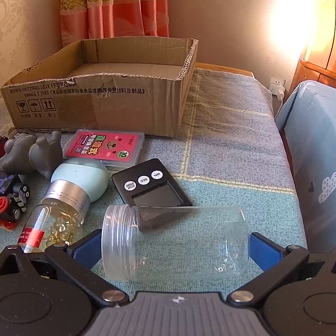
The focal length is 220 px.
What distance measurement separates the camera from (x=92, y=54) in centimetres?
41.9

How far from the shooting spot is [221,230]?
0.131 meters

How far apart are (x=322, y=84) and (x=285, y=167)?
0.879 meters

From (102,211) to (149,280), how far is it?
82 mm

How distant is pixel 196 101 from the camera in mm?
329

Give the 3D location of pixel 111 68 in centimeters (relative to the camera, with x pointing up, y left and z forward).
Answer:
(20.6, 11.6, 40.8)

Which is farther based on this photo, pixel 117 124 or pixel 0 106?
pixel 0 106

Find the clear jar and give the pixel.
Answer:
(176,241)

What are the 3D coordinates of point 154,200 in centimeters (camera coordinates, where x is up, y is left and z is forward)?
(-2.8, 1.2, 18.9)

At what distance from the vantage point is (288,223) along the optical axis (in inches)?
7.12

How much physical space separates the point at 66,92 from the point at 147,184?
145 mm

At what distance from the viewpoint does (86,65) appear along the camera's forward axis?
1.390 ft

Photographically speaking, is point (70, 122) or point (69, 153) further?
point (70, 122)

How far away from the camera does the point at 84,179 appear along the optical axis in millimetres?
186

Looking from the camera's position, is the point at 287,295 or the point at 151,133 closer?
the point at 287,295

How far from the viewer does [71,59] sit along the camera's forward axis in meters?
0.379

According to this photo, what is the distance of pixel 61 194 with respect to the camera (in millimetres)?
153

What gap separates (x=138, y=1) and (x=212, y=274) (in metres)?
0.797
